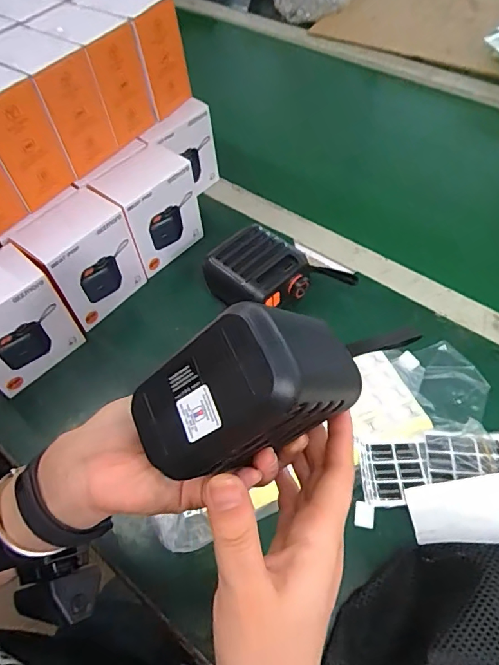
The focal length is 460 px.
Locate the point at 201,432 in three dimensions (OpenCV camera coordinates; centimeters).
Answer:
(-2.1, 4.3, 19.7)

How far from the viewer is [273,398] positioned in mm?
182

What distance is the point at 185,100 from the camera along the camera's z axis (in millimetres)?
574

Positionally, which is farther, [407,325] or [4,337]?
[407,325]

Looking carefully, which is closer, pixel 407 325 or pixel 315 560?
pixel 315 560

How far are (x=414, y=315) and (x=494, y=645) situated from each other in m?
0.303

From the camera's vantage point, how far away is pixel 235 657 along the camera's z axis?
0.184 m

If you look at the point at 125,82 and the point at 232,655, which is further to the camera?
the point at 125,82

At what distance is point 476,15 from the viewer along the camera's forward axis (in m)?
0.885

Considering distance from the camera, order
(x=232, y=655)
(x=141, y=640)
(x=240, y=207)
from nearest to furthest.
(x=232, y=655) → (x=141, y=640) → (x=240, y=207)

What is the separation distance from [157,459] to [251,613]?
7.4cm

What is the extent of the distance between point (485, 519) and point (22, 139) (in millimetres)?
523

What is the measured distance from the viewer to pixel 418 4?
0.914 m

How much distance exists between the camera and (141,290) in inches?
22.00

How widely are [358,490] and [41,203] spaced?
1.367ft

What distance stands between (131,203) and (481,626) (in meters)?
0.464

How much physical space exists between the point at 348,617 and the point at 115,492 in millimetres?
210

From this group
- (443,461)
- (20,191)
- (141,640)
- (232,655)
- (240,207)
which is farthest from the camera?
(240,207)

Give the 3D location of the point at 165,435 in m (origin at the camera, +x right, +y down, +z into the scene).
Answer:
(-0.038, 0.046, 0.207)

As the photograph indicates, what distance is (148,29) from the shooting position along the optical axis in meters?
0.481

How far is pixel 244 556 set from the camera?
7.40 inches

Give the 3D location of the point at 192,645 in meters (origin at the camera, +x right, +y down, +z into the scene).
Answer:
(-0.044, 0.238, 0.350)

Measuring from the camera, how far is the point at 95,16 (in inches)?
18.60
